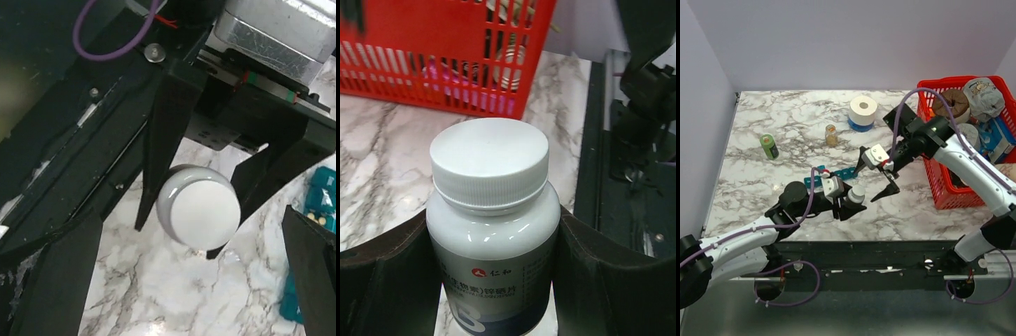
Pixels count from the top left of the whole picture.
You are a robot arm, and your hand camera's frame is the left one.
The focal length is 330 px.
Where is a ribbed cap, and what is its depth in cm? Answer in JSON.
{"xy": [197, 204], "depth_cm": 17.6}
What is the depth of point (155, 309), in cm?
39.1
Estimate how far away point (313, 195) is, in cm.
43.5
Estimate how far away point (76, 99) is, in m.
0.43
